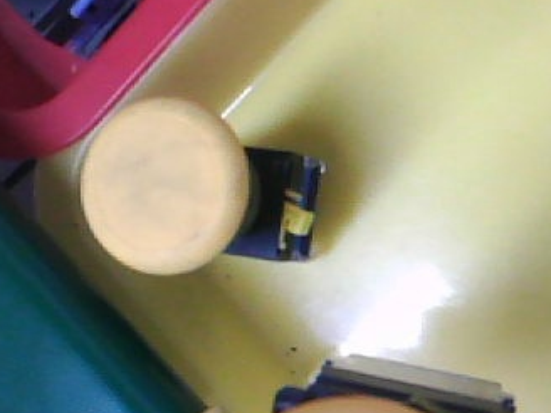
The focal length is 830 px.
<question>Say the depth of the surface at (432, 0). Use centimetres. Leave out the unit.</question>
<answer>24</answer>
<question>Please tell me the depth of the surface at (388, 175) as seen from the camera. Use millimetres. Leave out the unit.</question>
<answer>243</answer>
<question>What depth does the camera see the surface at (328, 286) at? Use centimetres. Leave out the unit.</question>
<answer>25</answer>
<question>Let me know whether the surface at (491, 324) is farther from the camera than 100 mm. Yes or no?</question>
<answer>yes</answer>
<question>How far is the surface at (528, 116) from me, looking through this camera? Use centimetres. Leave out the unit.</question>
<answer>23</answer>
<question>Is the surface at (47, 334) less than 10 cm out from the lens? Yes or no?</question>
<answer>no</answer>
